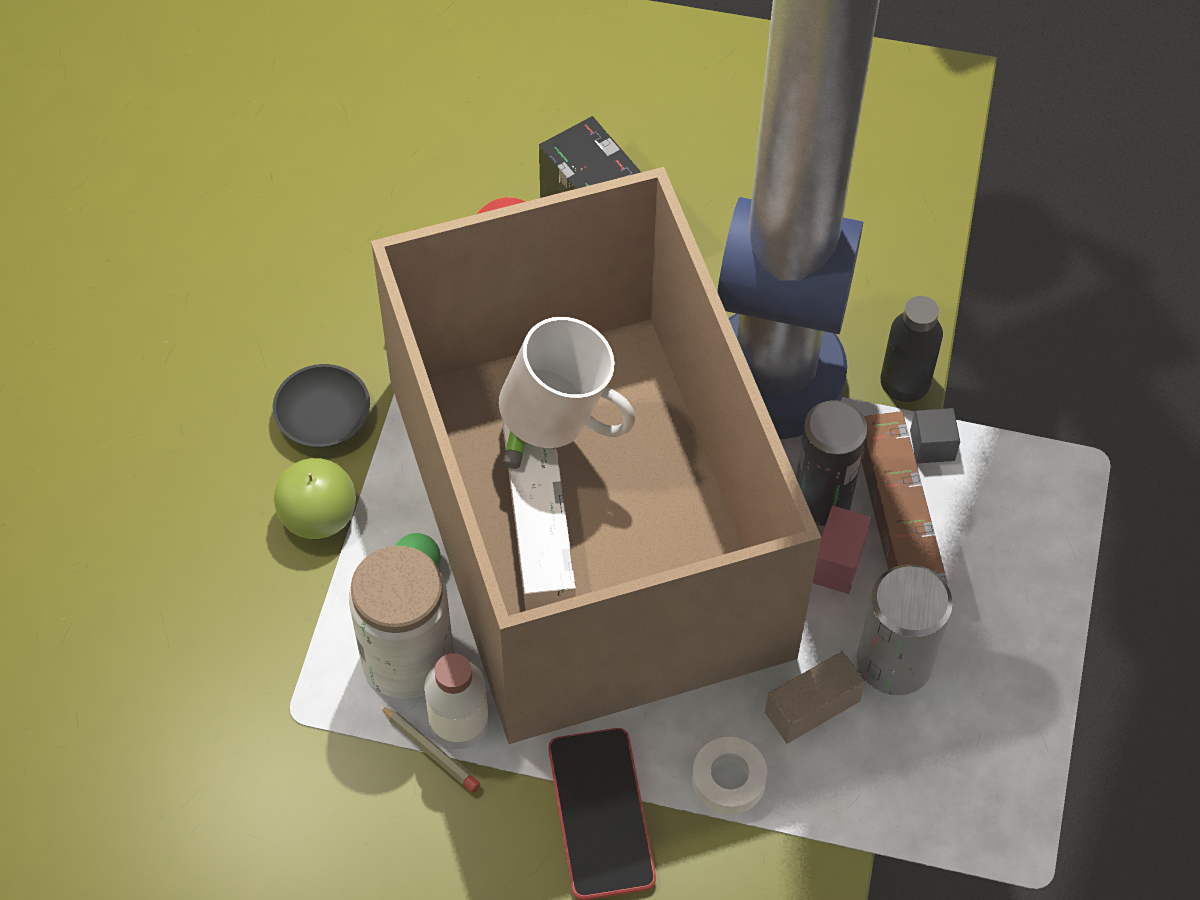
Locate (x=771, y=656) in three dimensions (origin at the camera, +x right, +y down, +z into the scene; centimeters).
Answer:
(14.6, 17.6, 188.7)

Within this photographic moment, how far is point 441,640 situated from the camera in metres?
1.827

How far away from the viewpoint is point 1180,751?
2.590m

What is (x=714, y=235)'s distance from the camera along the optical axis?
2.141m

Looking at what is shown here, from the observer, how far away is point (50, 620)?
6.317 feet

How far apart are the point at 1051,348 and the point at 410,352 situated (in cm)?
130.3

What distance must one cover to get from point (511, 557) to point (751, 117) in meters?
0.551

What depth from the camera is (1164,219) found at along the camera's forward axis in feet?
9.791

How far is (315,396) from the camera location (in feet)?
6.692

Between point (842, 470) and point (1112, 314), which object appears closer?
point (842, 470)

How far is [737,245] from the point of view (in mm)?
1853

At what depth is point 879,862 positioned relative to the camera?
2.518m

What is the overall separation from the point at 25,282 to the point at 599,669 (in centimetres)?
71.2

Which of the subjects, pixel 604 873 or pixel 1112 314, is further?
pixel 1112 314

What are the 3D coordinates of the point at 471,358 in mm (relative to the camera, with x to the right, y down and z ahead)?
(-119, -84, 2045)

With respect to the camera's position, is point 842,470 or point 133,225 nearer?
point 842,470

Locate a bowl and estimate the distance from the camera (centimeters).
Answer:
(321, 405), 203.5 centimeters

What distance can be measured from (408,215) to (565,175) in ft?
0.570
